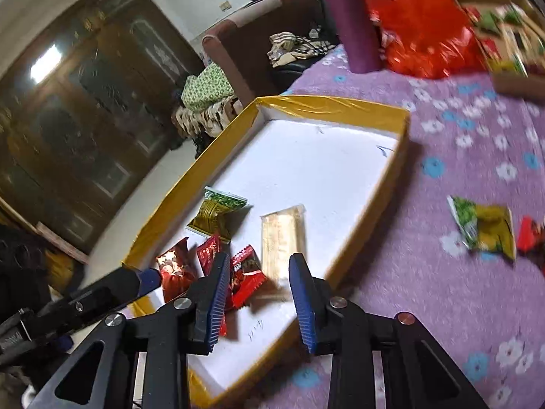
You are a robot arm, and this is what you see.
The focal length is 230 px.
Input: Would the part of the cloth located at (433, 285) survive a crop that discards the left half of the image?
Output: Yes.
Input: Reading the picture as a north-up map, is the green-gold packet located at (218, 213) further north than the purple bottle located at (349, 14)?
Output: No.
Input: If the cloth located at (433, 285) were slid straight up to the top edge of the photo, would it still be in the right half?
Output: Yes.
Input: From the camera's view, would pushing the purple bottle located at (349, 14) on its right side make it slide toward the small red candy located at (246, 274)?
Output: Yes.
Input: If image x increased to the left instead, would the x of the purple bottle located at (349, 14) minus the x of the green-gold packet located at (218, 213) be negative or positive?
Output: Negative.
